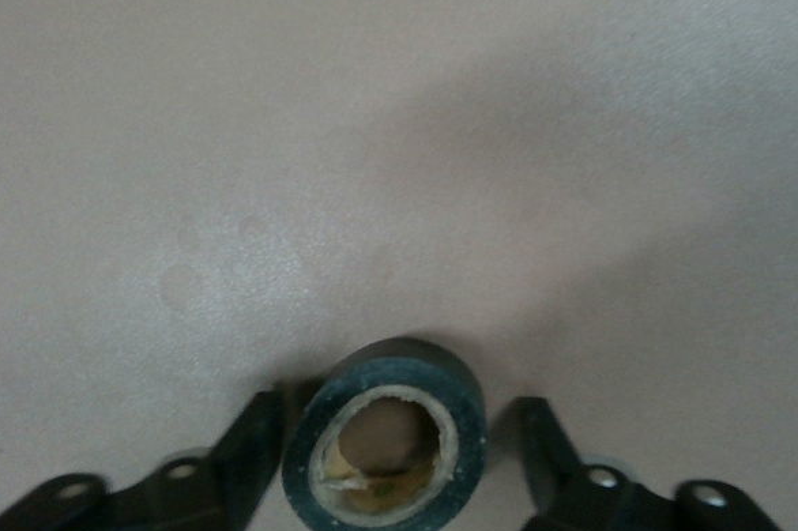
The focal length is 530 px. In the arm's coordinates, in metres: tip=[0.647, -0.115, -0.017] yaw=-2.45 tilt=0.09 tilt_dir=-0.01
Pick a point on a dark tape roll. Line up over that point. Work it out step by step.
Dark tape roll: pixel (388, 459)
Where the gripper would land: (400, 438)
Error right in the picture ≈ -0.001 m
Error up in the picture ≈ 0.002 m
Picture right, in the arm's axes = (cos(yaw), sin(yaw)) = (cos(-2.45), sin(-2.45)) = (-0.770, -0.638)
Picture up, in the arm's axes = (-sin(yaw), cos(yaw)) = (0.638, -0.770)
Move = error right · picture right + error up · picture up = -0.001 · (-0.770, -0.638) + 0.002 · (0.638, -0.770) = (0.002, -0.001) m
New position = tip + move = (0.647, -0.115) + (0.002, -0.001) = (0.649, -0.116) m
Length of the move = √(0.002² + (-0.001)²) = 0.002 m
Lined up before moving (within 0.02 m)? 0.002 < 0.02, so yes
